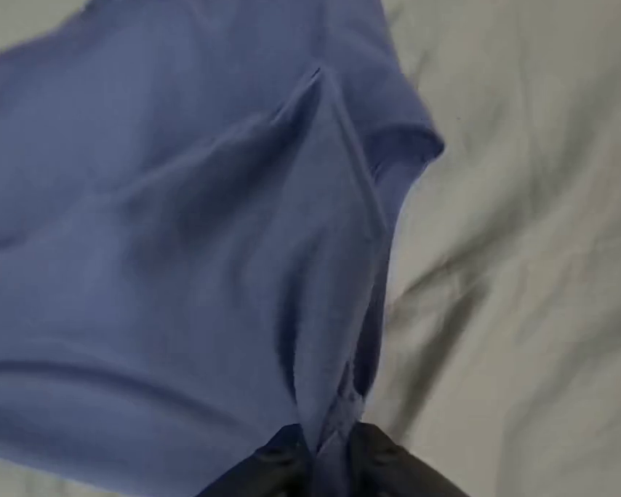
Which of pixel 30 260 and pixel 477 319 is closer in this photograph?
pixel 477 319

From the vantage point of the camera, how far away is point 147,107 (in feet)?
0.74

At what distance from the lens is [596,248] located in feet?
0.50

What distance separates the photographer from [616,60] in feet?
0.55

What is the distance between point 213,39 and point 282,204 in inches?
4.70

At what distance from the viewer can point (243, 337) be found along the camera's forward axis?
182 mm

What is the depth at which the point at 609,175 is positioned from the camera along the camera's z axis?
15.8 centimetres

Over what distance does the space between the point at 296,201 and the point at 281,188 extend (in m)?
0.01

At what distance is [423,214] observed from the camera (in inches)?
6.91

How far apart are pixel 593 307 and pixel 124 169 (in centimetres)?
24.9

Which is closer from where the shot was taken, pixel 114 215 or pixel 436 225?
pixel 436 225

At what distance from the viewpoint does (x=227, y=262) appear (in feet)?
0.64

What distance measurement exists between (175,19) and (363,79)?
13.9cm

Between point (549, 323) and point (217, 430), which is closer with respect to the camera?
point (549, 323)

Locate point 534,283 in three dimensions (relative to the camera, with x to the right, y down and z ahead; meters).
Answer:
(0.095, 0.014, 0.157)

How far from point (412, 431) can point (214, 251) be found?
0.12 meters

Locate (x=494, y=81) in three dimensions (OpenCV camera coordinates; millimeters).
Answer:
(91, -84, 181)

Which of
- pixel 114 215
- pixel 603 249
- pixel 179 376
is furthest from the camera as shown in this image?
pixel 114 215

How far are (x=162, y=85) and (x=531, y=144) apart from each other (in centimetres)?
20.6

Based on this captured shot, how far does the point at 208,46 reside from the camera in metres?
0.23

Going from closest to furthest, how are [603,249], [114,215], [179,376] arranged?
[603,249]
[179,376]
[114,215]

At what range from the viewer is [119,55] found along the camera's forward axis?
0.24 metres

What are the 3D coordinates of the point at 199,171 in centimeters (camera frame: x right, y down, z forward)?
(-5.7, -4.0, 20.6)
